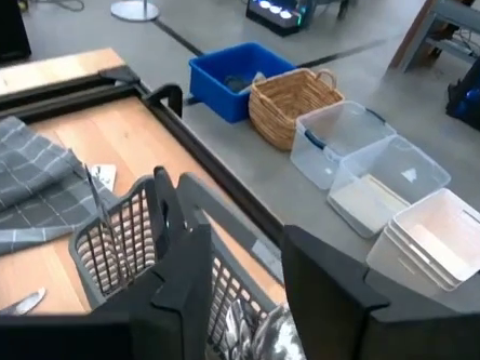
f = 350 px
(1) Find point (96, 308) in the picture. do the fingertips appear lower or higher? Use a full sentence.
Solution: The fingertips are higher in the picture.
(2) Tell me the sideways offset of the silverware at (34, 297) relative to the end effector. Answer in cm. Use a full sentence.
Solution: Compared with the fingertips, the silverware at (34, 297) sits off to the side by 21.0 centimeters left.
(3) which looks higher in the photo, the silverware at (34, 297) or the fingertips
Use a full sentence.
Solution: In the photo, the fingertips appear higher than the silverware at (34, 297).
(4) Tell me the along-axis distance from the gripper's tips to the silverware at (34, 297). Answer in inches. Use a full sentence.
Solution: The along-axis distance from the fingertips to the silverware at (34, 297) works out to 8.7 inches.
